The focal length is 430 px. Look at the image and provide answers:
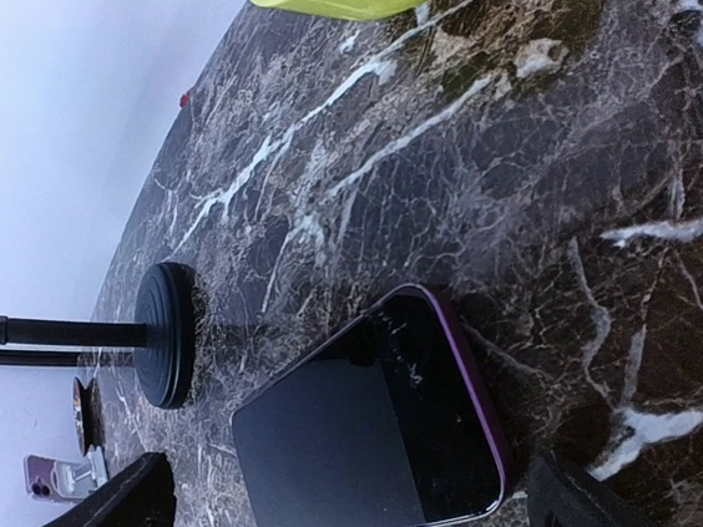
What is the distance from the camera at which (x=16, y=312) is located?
611 millimetres

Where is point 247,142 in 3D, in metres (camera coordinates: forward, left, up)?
(0.231, 0.059, 0.068)

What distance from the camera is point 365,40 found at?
163 millimetres

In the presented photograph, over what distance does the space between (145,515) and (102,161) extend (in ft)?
1.40

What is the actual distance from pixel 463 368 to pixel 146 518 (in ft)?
0.29

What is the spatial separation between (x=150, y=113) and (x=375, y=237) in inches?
12.91

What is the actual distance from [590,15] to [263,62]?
0.612 ft

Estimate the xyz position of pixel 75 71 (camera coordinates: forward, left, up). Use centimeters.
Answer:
(29.5, 24.2, 16.9)

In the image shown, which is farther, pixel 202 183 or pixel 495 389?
pixel 202 183

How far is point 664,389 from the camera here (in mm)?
76

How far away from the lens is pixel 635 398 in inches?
3.19

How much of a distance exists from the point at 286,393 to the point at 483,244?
100 millimetres

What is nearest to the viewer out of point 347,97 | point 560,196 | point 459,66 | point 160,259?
point 560,196

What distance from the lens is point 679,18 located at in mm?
74

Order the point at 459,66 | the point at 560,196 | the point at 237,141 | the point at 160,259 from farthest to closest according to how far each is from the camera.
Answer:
the point at 160,259 > the point at 237,141 > the point at 459,66 > the point at 560,196

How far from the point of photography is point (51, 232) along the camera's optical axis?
1.536 ft

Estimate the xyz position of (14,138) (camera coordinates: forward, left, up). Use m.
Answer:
(0.326, 0.340, 0.127)

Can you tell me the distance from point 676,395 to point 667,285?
0.082 ft

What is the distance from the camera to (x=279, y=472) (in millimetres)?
169

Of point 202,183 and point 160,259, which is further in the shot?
point 160,259

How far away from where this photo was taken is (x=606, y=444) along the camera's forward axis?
0.08m

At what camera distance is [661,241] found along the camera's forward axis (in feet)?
0.26

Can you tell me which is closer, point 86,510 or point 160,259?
point 86,510
